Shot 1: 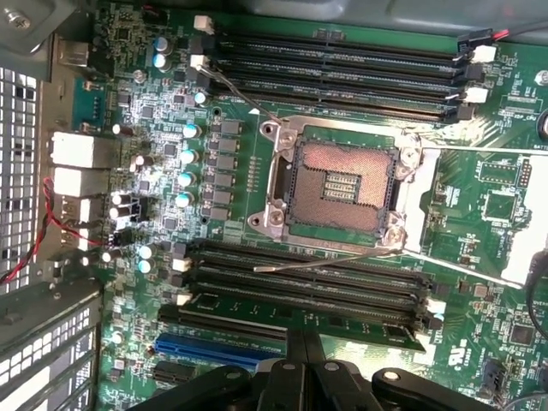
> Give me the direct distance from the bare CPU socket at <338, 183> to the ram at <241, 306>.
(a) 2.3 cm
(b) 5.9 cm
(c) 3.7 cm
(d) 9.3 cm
d
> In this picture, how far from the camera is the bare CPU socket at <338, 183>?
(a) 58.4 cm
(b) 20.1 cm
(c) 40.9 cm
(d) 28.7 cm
b
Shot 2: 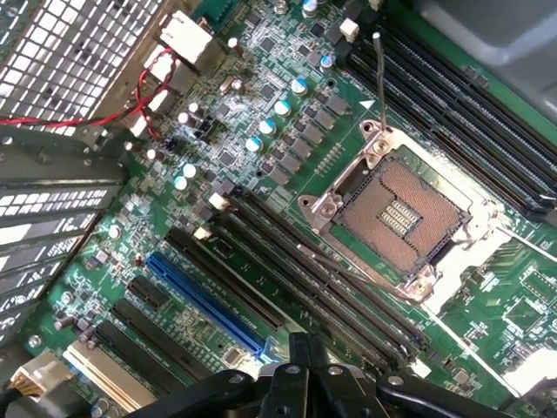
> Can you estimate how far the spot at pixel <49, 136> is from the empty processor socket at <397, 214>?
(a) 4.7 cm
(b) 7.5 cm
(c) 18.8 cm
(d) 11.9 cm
c
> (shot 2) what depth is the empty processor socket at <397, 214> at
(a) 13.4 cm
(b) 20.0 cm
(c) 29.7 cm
b
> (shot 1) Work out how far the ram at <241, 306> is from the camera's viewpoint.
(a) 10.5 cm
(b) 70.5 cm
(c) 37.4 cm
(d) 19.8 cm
d
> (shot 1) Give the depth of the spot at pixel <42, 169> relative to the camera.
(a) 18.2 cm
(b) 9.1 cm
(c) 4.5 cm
a
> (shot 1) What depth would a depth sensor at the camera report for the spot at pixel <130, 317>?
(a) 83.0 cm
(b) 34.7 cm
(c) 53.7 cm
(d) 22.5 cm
d
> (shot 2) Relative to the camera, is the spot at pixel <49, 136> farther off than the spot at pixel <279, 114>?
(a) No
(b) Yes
a
